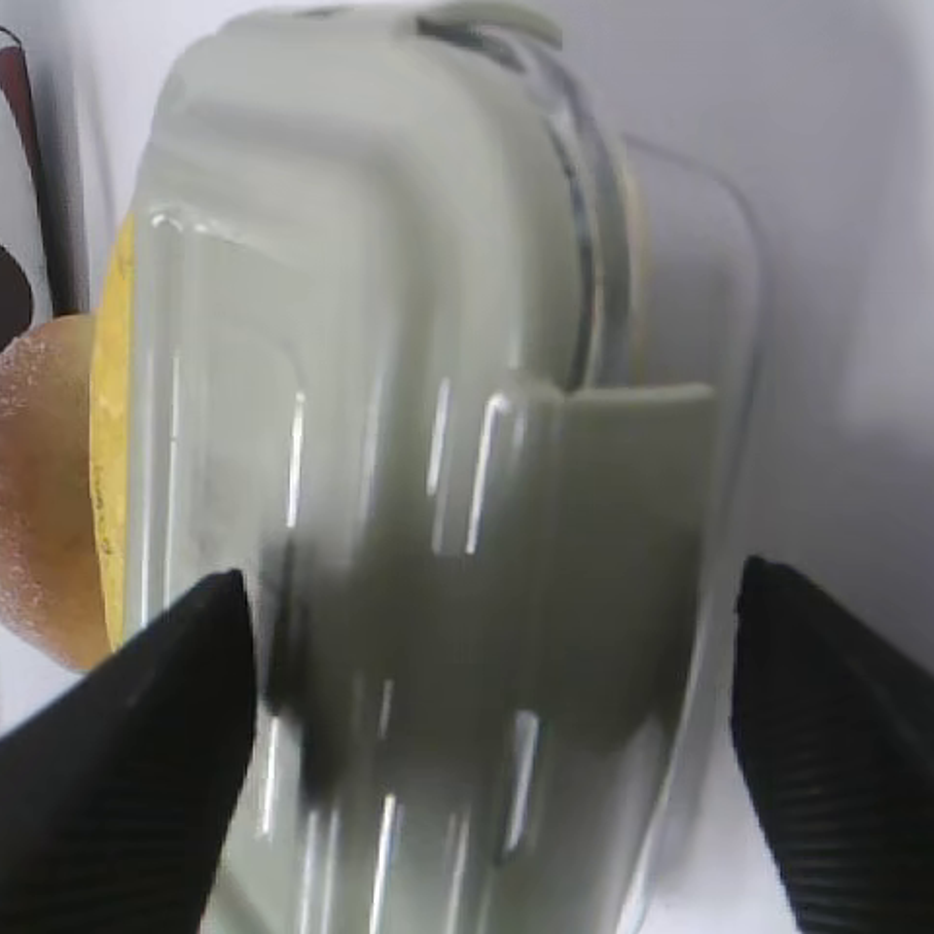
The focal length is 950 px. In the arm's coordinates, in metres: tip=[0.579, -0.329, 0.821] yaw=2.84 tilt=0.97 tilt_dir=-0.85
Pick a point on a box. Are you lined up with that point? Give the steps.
Box: at (436, 487)
Going straight down, the gripper lands at: (492, 631)
Error right in the picture ≈ 0.020 m, after correcting for the viewing angle (in raw pixels, the point is left of the landing spot)
Error up in the picture ≈ 0.020 m
Picture right, in the arm's axes = (cos(yaw), sin(yaw)) = (cos(2.84), sin(2.84)) = (-0.955, 0.297)
Picture up, in the arm's axes = (-sin(yaw), cos(yaw)) = (-0.297, -0.955)
Move = error right × picture right + error up × picture up = 0.020 × (-0.955, 0.297) + 0.020 × (-0.297, -0.955) = (-0.025, -0.013) m
New position = tip + move = (0.579, -0.329) + (-0.025, -0.013) = (0.554, -0.342) m
Length of the move = √((-0.025)² + (-0.013)²) = 0.028 m
Lined up (within 0.02 m)? 0.028 ≥ 0.02, so no
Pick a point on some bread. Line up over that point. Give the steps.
Bread: at (20, 487)
Going straight down, the gripper lands at: (492, 631)
Error right in the picture ≈ -0.213 m
Error up in the picture ≈ 0.012 m
Picture right, in the arm's axes = (cos(yaw), sin(yaw)) = (cos(2.84), sin(2.84)) = (-0.955, 0.297)
Picture up, in the arm's axes = (-sin(yaw), cos(yaw)) = (-0.297, -0.955)
Move = error right × picture right + error up × picture up = -0.213 × (-0.955, 0.297) + 0.012 × (-0.297, -0.955) = (0.200, -0.075) m
New position = tip + move = (0.579, -0.329) + (0.200, -0.075) = (0.779, -0.404) m
Length of the move = √(0.200² + (-0.075)²) = 0.214 m
Lined up already (within 0.02 m)? 0.214 ≥ 0.02, so no
